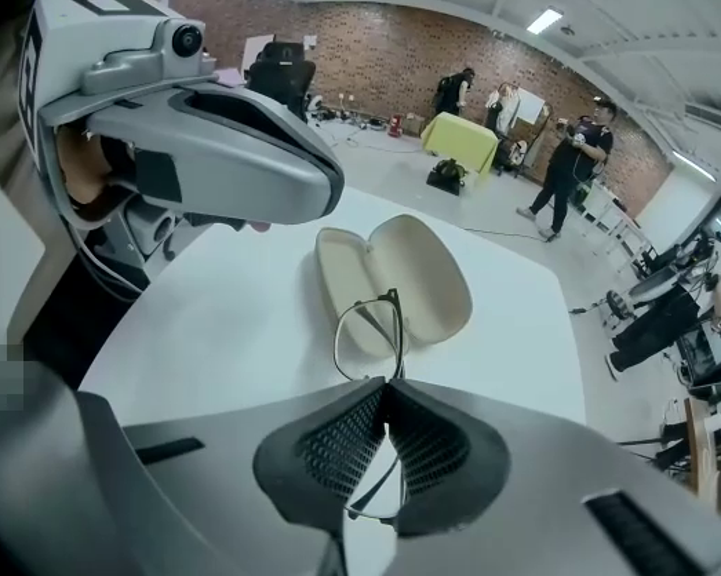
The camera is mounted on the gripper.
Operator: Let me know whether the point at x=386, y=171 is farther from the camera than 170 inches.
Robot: No
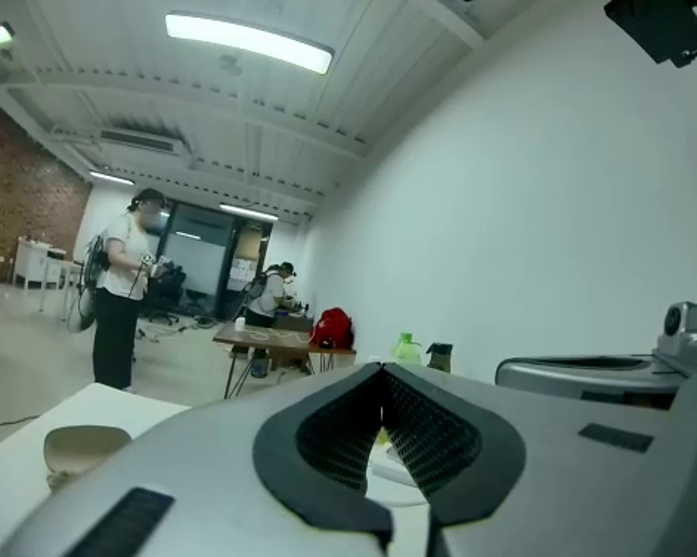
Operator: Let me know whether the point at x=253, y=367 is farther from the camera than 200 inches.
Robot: No
